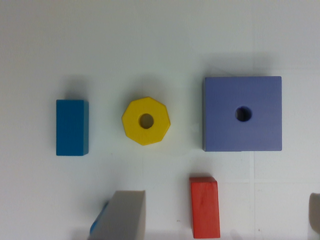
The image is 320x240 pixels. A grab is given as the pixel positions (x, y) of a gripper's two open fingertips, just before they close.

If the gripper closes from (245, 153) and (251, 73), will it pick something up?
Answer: Yes

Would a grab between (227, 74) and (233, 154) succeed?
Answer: Yes

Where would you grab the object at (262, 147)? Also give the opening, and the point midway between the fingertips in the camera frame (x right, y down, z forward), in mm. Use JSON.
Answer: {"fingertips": [[238, 153], [239, 73]], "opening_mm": 90, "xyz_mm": [88, -6, 345]}

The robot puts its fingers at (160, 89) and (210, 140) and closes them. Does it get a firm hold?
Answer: No

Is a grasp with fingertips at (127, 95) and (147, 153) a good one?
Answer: Yes

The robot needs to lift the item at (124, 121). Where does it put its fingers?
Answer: [[139, 90], [154, 152]]

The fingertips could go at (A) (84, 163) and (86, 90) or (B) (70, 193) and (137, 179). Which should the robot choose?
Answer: A

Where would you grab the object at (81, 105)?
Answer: [[52, 127], [98, 127]]

